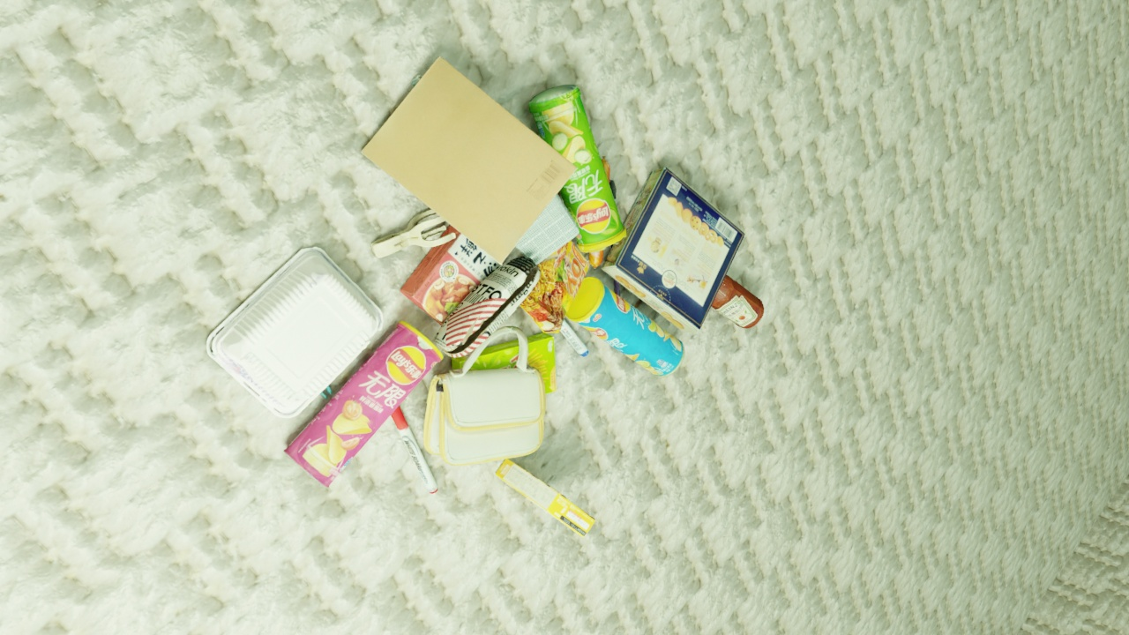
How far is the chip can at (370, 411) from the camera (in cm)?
98.7
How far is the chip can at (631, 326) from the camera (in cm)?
121.6
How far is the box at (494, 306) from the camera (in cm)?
101.0
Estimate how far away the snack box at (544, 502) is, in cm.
114.2
